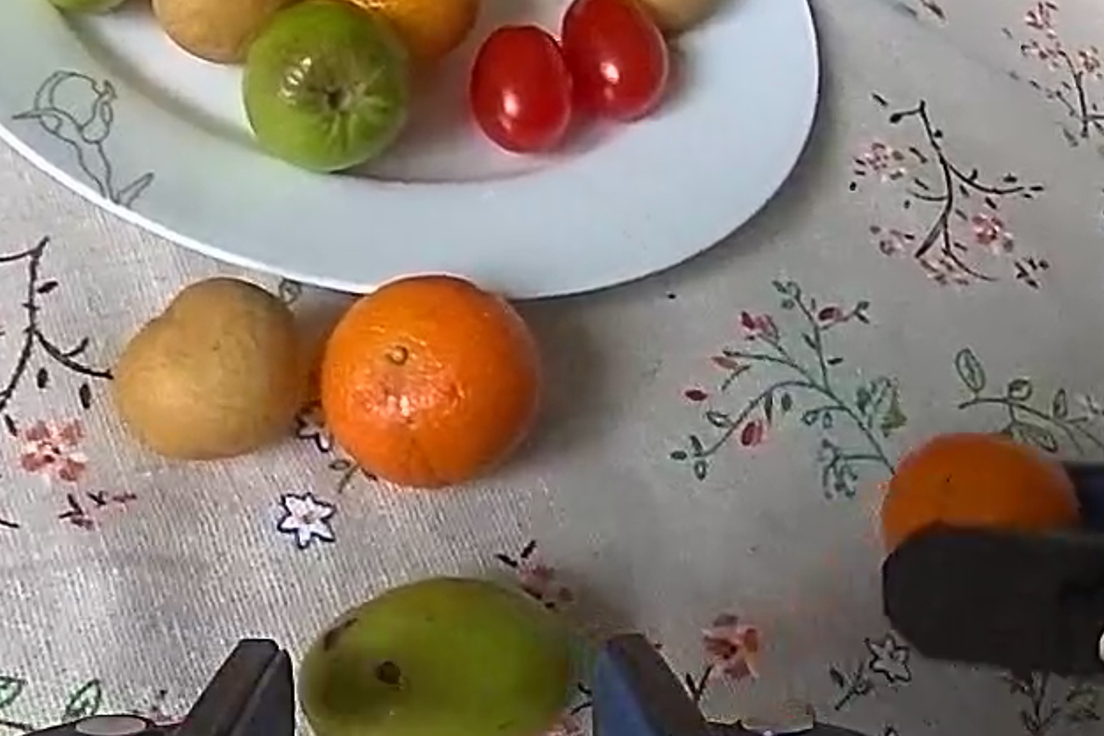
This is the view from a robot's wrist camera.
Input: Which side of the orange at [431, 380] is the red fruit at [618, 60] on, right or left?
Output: Right.
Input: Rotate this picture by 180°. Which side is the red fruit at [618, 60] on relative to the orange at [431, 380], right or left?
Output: Left.
